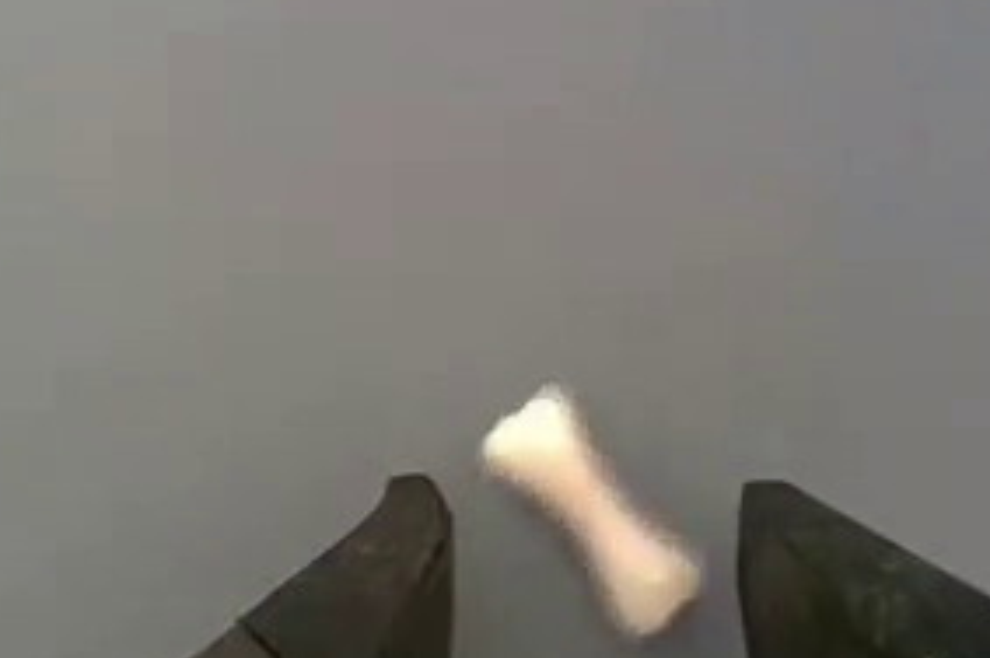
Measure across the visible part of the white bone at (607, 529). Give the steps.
Physical size ≈ 2.8 cm
Endpoints: (511, 413), (679, 615)
Apparent size = √((679 − 511)² + (615 − 413)²) = 263 px
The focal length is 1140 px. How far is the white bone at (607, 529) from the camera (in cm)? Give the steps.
Distance = focal length × physical size / apparent size = 1140 × 2.8 / 263 = 12.1 cm
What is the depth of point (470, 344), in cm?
12.7
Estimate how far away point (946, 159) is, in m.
0.137
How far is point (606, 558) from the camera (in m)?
0.120
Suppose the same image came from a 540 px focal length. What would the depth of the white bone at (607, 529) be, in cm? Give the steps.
Distance = focal length × physical size / apparent size = 540 × 2.8 / 263 = 5.7 cm
